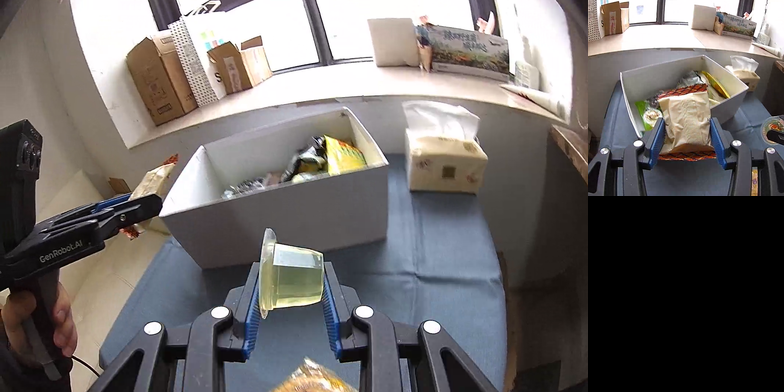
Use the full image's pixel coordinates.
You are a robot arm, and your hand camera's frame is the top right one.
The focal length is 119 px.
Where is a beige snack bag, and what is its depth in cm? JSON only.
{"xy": [688, 120], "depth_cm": 11.4}
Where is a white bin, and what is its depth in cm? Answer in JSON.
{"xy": [651, 76], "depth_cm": 34.1}
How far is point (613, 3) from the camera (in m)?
0.439
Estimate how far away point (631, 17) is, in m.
0.740
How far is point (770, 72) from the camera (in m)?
0.617
